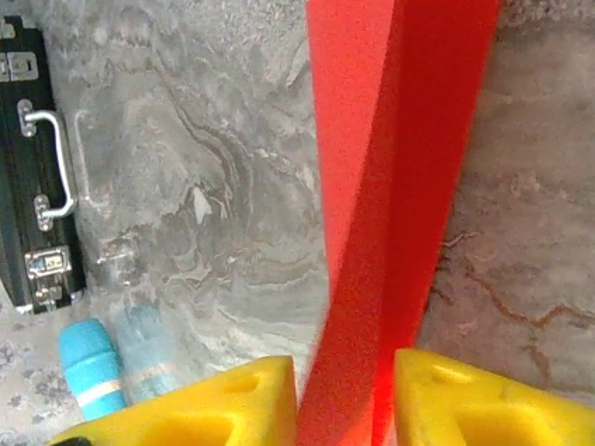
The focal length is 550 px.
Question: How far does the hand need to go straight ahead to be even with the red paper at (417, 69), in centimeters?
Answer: 6.2 centimeters.

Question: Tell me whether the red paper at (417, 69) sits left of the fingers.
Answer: No.

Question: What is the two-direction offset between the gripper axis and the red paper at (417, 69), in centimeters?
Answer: Right by 1.8 centimeters / up by 3.7 centimeters.

